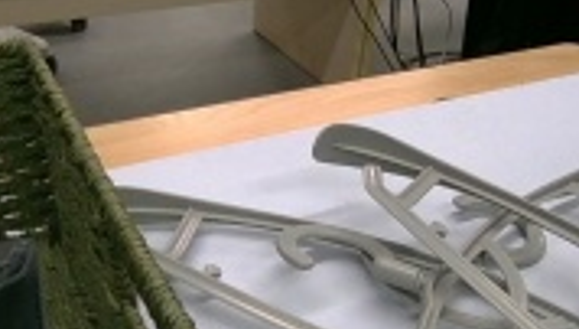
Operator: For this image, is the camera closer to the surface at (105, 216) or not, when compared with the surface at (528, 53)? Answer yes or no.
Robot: Yes.
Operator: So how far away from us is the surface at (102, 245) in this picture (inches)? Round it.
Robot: About 10 inches.
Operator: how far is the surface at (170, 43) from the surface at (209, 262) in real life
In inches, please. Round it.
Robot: About 73 inches.
